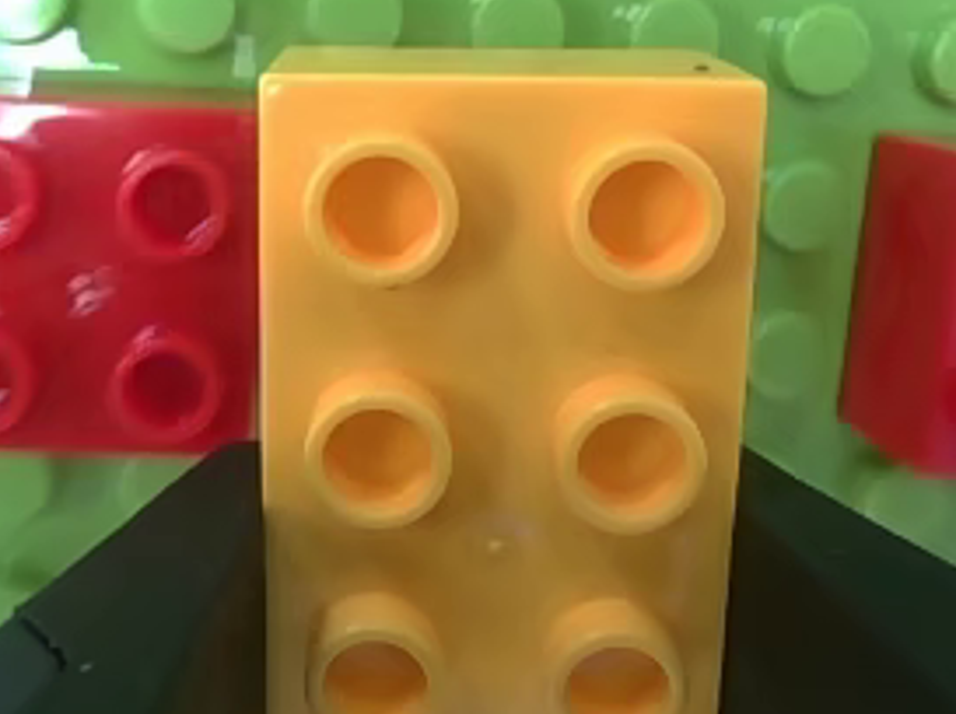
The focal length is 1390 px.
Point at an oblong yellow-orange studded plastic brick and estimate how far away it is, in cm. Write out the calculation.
Location: (506, 236)
Opposite edges: (269, 499), (731, 505)
Span in pixels = √((731 - 269)² + (505 - 499)²) = 462 px
Real span ≈ 3.1 cm
Depth = focal length × real span / span in pixels = 1390 × 3.1 / 462 = 9.3 cm
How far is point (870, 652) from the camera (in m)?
0.074
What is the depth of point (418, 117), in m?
0.090
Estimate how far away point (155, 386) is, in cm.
12.5
